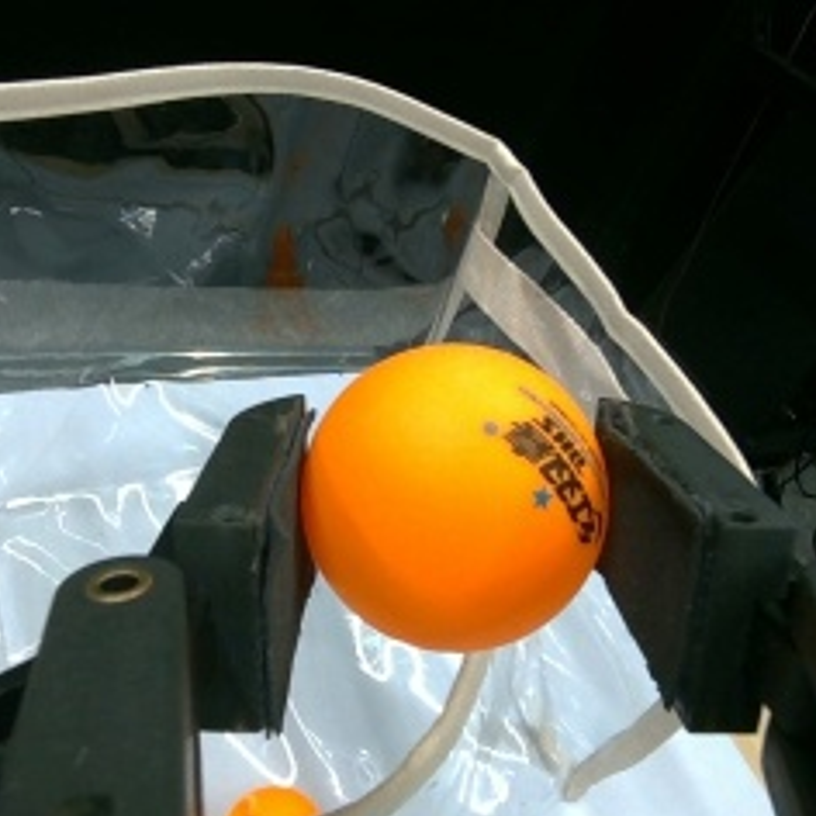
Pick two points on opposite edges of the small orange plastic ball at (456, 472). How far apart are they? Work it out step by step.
Physical size ≈ 3.8 cm
Endpoints: (456, 344), (456, 651)
Apparent size = 651 − 344 = 307 px
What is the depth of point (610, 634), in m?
0.41
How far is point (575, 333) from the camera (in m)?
0.28
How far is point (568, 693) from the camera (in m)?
0.38
